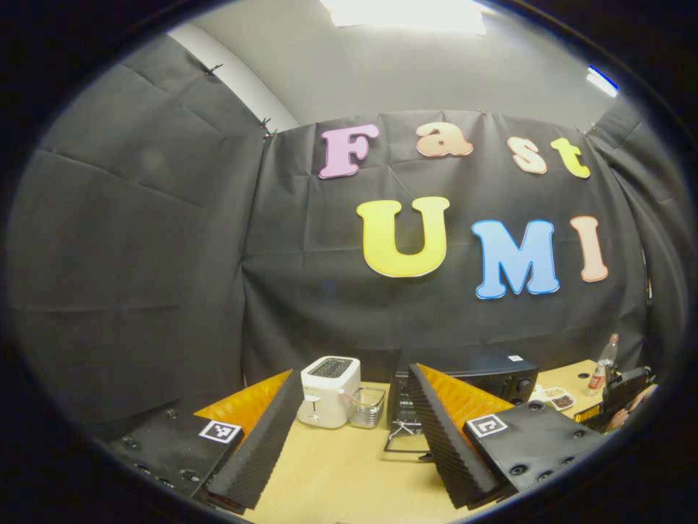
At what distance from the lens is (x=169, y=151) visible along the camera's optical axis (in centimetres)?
55.2

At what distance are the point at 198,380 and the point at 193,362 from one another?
84 millimetres

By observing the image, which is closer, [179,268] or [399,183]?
[179,268]

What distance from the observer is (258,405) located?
0.298ft

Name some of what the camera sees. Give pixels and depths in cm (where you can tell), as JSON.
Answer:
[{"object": "oven", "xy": [462, 375]}, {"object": "bottle", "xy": [600, 372]}, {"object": "white toaster", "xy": [329, 388], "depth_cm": 45.7}, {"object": "small wire basket", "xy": [368, 407]}]

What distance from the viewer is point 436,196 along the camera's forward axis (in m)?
0.837

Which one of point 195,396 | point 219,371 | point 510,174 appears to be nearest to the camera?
point 195,396

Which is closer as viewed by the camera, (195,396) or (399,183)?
(195,396)

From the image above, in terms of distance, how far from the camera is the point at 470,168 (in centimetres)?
82.4

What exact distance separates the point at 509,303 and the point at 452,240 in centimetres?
34.2

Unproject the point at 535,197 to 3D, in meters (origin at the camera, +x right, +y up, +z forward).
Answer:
(0.794, 0.316, 0.714)

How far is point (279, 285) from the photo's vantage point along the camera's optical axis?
2.968 ft

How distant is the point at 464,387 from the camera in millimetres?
99

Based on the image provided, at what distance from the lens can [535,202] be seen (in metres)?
0.712

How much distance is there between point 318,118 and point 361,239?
2.376m

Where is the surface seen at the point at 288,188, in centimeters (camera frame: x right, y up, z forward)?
(-29.0, 40.2, 103.6)

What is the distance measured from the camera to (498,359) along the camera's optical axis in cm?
46.5

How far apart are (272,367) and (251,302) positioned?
32.8cm
